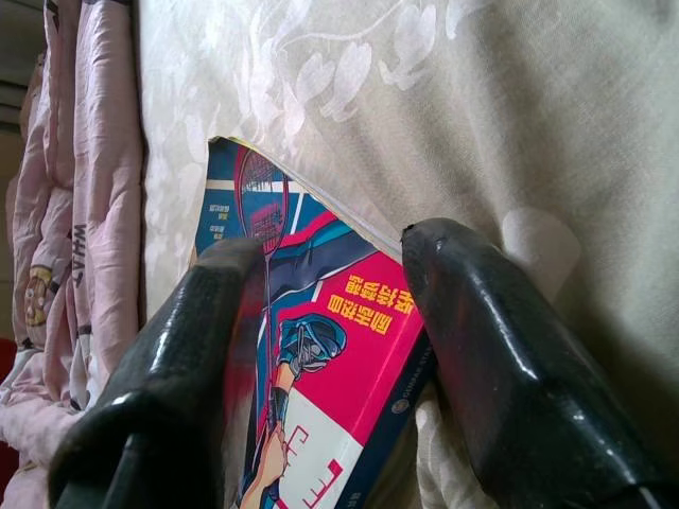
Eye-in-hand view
> distance from camera to the spot at <449, 59>, in cm? Format: JSON
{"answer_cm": 10.1}
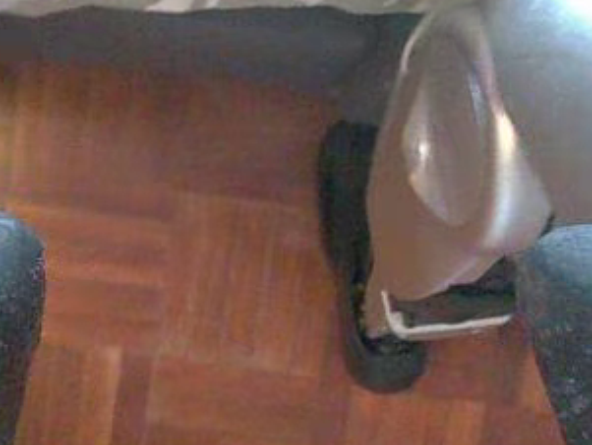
> distance from camera to the spot at <490, 414>, in cm? Format: JSON
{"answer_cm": 67.4}
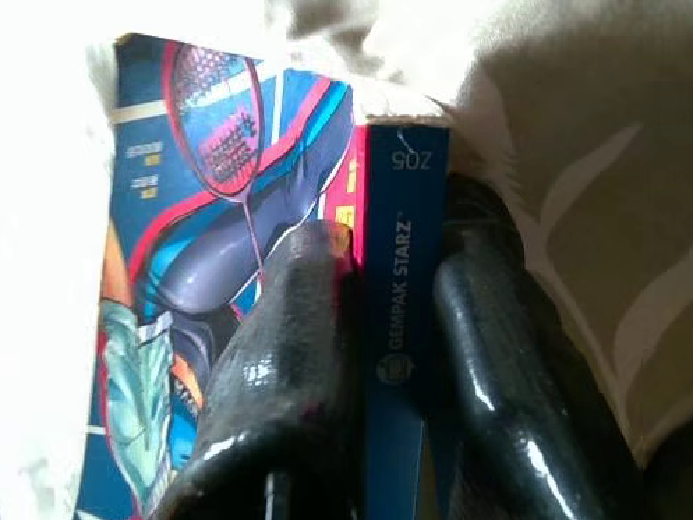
> distance from camera to the spot at <516, 331>, in cm? Format: JSON
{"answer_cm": 6.0}
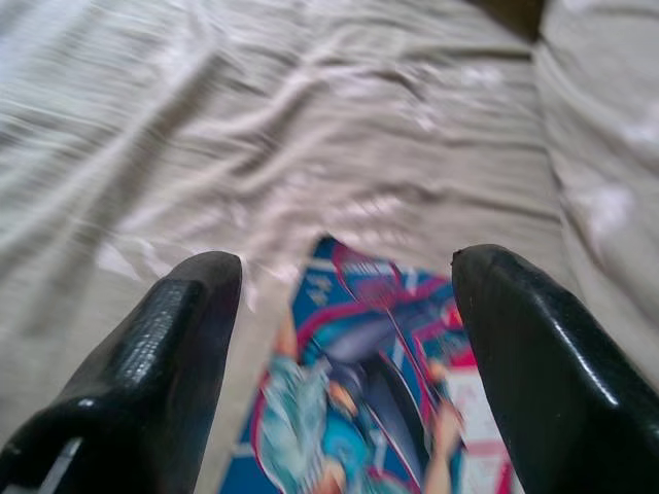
> distance from camera to the spot at <197, 245>, in cm? Format: JSON
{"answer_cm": 29.8}
